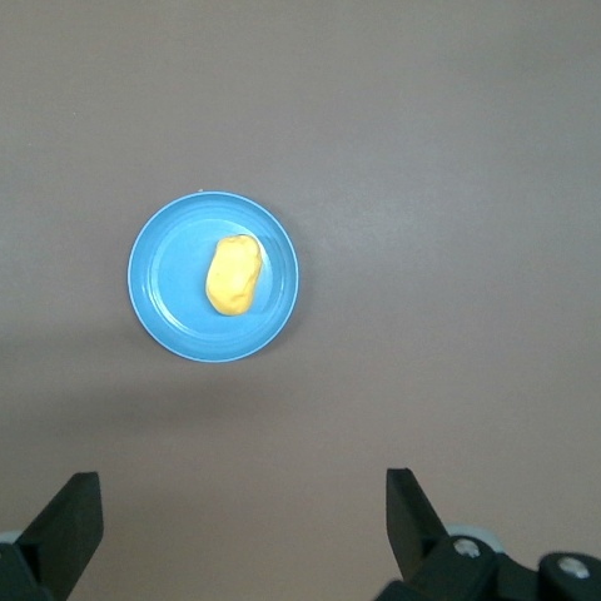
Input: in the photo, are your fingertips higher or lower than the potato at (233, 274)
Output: Lower.
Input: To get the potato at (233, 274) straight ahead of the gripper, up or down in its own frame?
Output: Up.
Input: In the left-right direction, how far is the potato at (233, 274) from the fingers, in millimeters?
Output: Left by 34 mm.
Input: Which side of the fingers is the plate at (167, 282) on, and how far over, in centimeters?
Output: Left by 11.5 cm.
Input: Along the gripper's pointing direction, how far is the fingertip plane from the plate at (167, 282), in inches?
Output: Approximately 16.6 in.
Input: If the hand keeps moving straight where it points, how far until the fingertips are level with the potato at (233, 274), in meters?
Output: Approximately 0.393 m.
